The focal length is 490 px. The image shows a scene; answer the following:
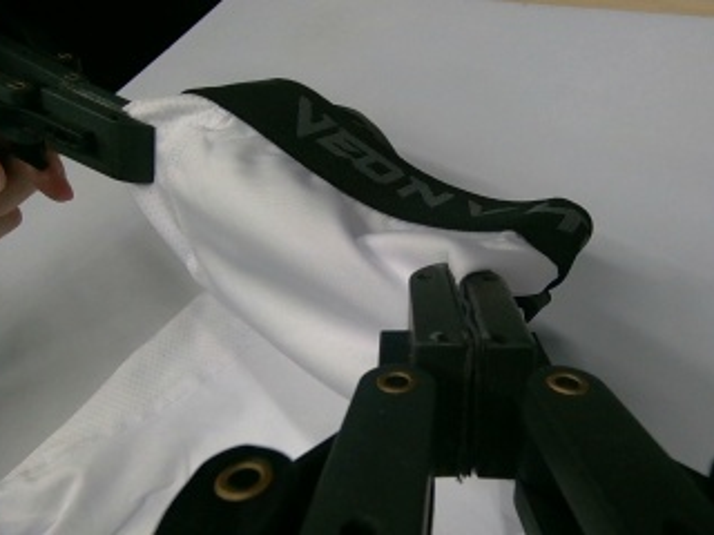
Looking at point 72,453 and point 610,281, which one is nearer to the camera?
point 610,281

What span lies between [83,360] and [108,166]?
0.554 ft

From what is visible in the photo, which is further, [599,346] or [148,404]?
[148,404]

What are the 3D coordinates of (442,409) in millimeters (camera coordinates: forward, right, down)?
(78, 14, 23)

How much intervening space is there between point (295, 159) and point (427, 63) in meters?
0.202

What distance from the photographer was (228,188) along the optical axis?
158 millimetres

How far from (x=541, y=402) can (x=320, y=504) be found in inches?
1.30

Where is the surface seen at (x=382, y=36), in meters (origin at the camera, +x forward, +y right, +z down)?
(0.372, 0.020, -0.178)

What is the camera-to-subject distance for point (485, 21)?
0.322m

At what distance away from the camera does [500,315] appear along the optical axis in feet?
0.274

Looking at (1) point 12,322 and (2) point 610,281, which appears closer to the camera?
(2) point 610,281

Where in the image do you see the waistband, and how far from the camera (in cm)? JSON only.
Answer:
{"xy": [433, 190], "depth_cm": 15.1}

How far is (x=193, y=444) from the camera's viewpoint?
22.8 centimetres

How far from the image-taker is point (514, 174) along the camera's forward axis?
231 millimetres

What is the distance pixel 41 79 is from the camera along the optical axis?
19.5 cm

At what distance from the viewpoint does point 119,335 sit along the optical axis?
0.300m

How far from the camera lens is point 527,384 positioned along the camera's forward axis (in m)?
0.069

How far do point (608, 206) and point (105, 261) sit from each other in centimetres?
32.9
